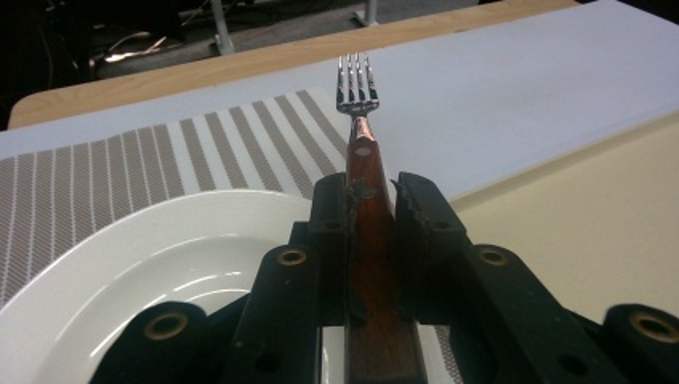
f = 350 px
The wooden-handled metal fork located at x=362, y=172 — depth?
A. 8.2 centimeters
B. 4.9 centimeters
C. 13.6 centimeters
C

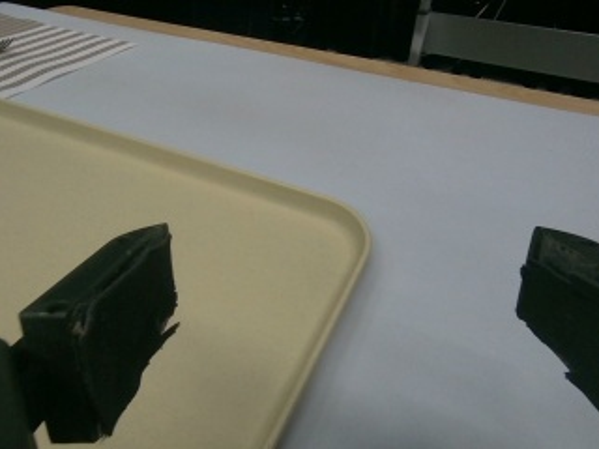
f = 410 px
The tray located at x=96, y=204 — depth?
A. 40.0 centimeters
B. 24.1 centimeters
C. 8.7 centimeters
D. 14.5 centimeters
B

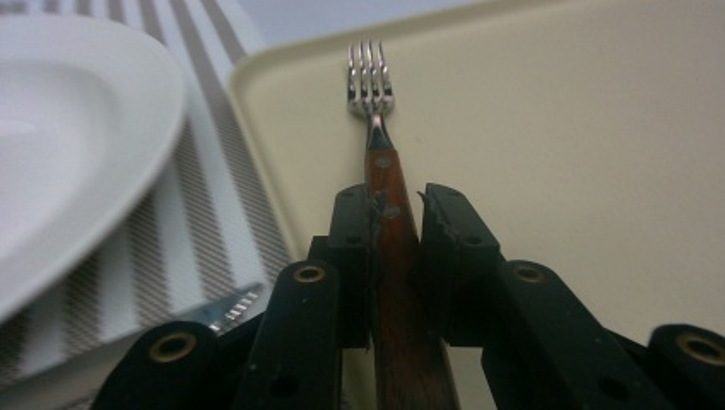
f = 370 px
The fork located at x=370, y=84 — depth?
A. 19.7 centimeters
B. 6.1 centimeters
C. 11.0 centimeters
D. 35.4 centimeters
A

